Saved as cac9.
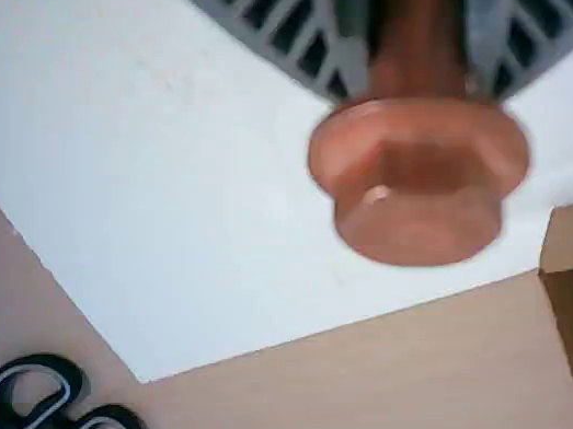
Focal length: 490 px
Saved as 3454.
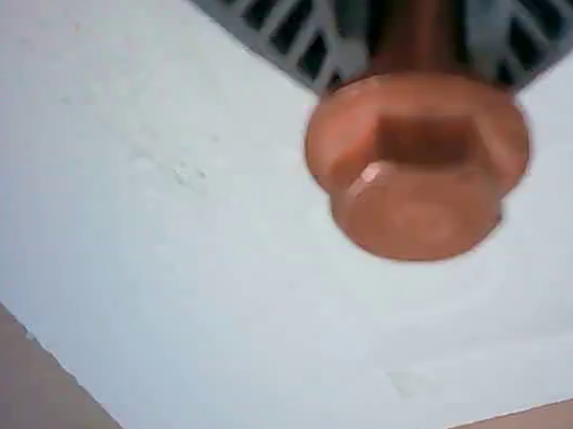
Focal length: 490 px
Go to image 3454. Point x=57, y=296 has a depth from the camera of 258 mm.
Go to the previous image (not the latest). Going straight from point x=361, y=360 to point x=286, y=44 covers 278 mm.
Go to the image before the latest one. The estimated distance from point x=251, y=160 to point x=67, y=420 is 196 mm.
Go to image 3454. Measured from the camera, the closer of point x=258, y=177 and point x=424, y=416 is point x=258, y=177.
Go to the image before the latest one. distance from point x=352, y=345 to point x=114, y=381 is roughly 156 mm
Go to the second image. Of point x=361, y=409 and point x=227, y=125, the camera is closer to point x=227, y=125.
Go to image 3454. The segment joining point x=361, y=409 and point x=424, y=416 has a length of 35 mm.
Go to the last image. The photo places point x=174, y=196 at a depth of 245 mm.
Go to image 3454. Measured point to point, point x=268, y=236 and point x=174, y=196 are 51 mm apart.
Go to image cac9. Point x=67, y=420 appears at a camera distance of 304 mm.
